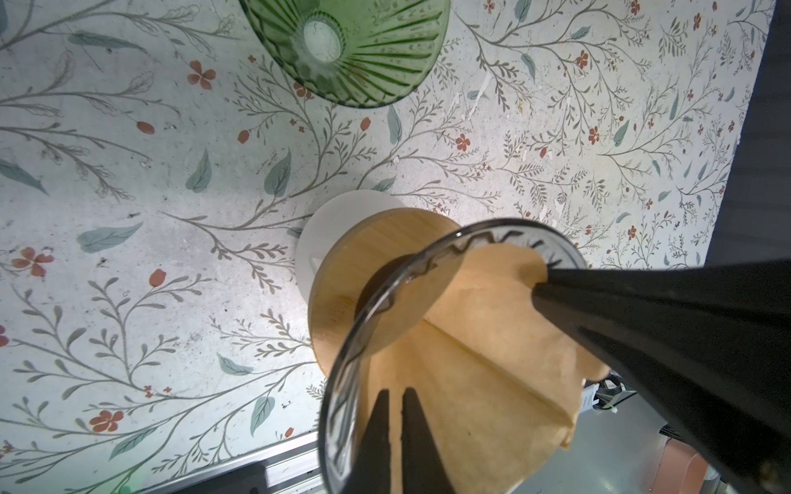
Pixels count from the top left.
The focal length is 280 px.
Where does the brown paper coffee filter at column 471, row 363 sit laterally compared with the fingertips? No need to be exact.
Lining my fingers up with the brown paper coffee filter at column 471, row 363 takes a sideways move of 4 cm right.
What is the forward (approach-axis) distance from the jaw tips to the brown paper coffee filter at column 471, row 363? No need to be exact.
The fingertips would come level with the brown paper coffee filter at column 471, row 363 after a forward move of 3 cm.
